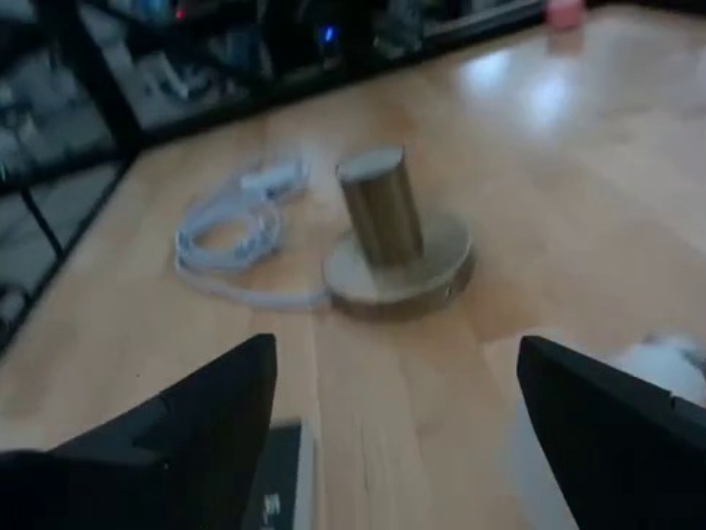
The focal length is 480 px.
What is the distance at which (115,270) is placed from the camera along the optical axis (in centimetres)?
42.8

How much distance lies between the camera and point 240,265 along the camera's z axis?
367 mm

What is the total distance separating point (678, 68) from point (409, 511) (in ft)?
1.538

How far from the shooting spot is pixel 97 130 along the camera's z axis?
0.724 metres

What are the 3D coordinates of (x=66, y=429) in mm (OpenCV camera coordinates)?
(-168, 97, 279)

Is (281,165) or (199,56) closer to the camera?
(281,165)

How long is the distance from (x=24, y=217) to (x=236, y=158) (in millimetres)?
304

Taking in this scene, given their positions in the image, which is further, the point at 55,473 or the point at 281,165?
the point at 281,165

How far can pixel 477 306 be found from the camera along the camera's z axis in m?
0.267

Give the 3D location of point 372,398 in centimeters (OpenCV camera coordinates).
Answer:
(1.0, 6.6, 23.7)

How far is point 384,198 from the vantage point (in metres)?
0.263

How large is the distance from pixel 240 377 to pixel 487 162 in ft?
1.168

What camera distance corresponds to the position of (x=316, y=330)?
0.290m

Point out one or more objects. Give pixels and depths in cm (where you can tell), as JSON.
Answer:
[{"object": "cable", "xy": [241, 228]}, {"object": "bulb", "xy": [653, 367]}, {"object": "socket", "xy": [394, 242], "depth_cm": 27.8}]

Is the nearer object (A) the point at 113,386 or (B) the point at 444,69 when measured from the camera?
(A) the point at 113,386

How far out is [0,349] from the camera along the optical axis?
1.202 ft

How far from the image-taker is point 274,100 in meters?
0.696

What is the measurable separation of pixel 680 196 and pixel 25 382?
0.448m
